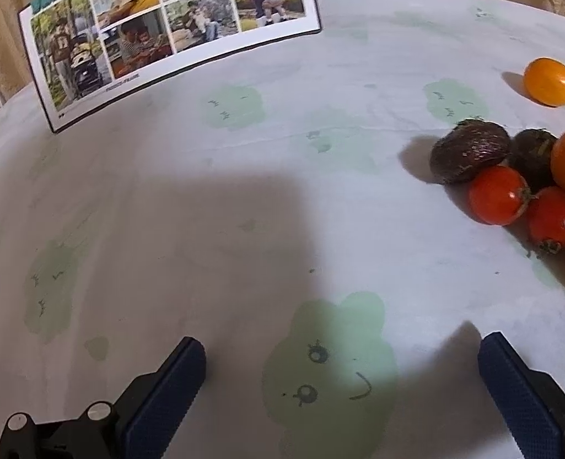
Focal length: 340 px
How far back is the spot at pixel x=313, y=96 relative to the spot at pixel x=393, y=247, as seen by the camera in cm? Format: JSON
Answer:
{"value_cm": 8.6}
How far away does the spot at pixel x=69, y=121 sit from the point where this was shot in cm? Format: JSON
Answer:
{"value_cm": 28.1}
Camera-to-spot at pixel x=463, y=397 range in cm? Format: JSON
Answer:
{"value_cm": 9.1}
